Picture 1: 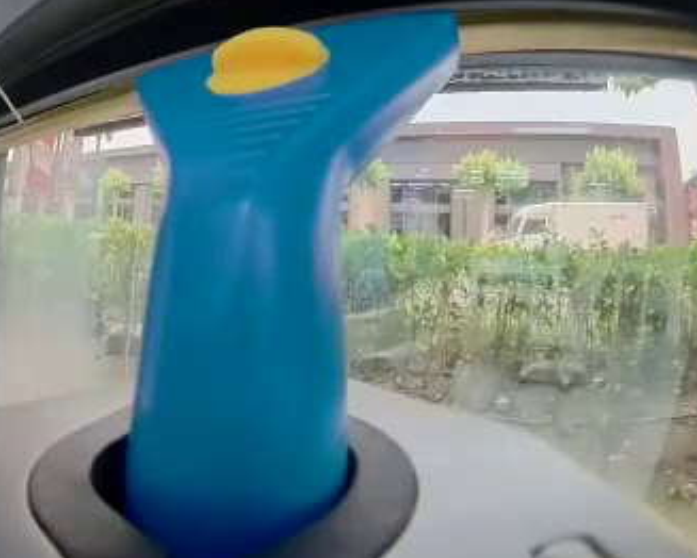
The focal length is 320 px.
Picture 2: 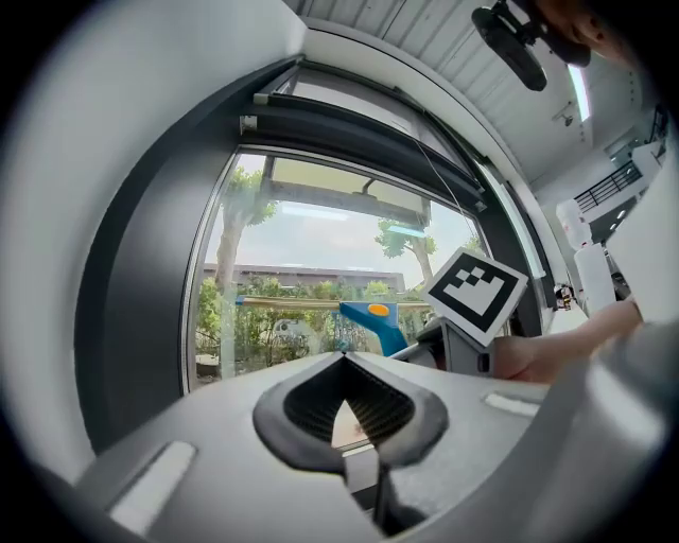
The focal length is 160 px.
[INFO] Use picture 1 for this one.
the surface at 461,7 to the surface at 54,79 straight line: 0.235 m
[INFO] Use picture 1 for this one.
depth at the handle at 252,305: 0.050 m
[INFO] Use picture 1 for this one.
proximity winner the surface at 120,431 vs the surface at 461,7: the surface at 120,431
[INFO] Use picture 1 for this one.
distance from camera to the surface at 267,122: 0.053 m
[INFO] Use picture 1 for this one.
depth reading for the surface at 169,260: 0.049 m
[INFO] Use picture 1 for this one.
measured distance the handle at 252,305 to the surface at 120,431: 0.052 m
